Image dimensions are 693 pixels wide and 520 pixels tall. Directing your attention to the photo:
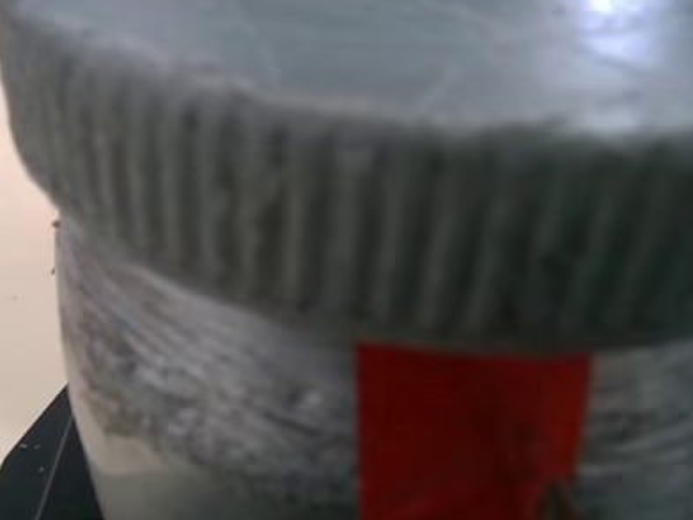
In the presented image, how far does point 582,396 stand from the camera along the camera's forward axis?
5.3 cm

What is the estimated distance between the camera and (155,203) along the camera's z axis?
0.049 m

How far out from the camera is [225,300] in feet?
0.167

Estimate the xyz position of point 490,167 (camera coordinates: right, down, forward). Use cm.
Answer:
(0.9, -0.6, 4.5)

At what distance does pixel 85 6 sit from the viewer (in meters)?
0.052

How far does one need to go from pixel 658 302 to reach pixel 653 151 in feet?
0.035

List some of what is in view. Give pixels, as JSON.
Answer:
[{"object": "jar", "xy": [424, 464]}]

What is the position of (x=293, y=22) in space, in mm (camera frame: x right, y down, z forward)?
(-4, -18, 53)

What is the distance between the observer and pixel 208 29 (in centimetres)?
5.1

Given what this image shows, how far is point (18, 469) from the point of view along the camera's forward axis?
64 mm

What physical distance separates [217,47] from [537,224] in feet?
0.083

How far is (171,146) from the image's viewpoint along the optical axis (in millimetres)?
47

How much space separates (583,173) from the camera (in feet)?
0.151
